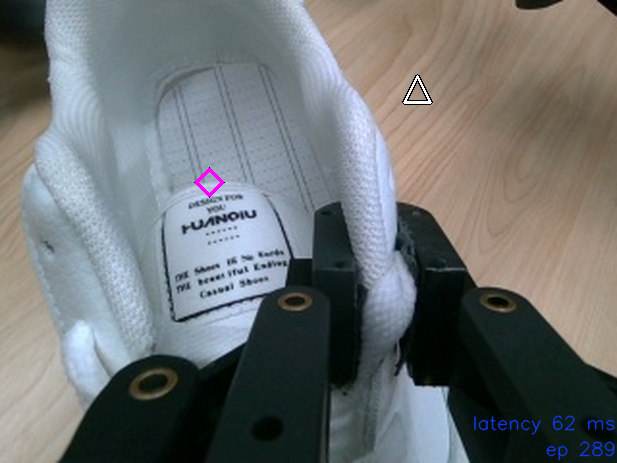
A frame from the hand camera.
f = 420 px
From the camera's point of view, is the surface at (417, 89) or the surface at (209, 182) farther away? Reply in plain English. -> The surface at (417, 89), by depth.
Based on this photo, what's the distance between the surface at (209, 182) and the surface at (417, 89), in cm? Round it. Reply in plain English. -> Around 17cm.
